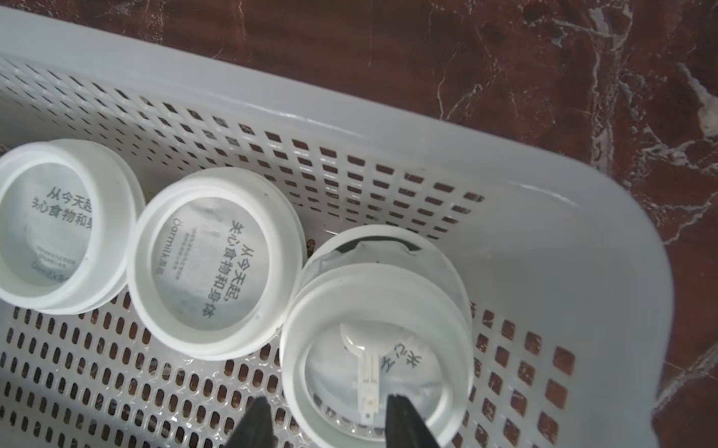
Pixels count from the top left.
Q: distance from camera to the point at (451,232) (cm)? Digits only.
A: 14.7
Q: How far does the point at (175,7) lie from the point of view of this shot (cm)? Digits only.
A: 21.7
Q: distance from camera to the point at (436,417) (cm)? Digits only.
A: 12.5
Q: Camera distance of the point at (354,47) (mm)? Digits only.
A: 214
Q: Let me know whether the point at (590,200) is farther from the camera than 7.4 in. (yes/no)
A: No.
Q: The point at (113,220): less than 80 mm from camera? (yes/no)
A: No.
